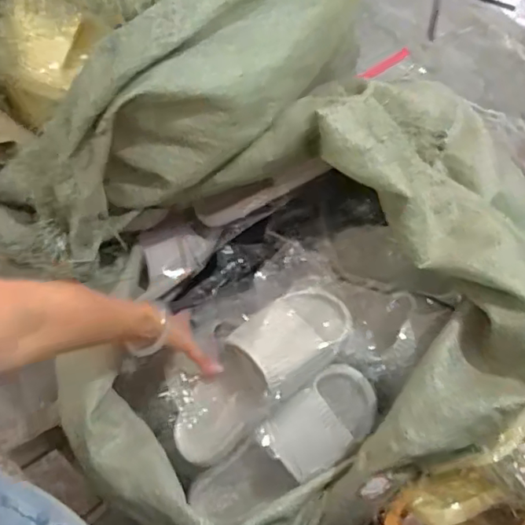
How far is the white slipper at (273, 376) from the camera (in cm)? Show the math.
Opposite edges: (176, 449), (342, 302)
True span across the line of sight ≈ 26.2 cm
Apparent span = √((342 - 176)² + (449 - 302)²) = 222 px
Focal length ≈ 550 px
Depth = focal length · true span / apparent span = 550 · 26.2 / 222 = 64.9 cm
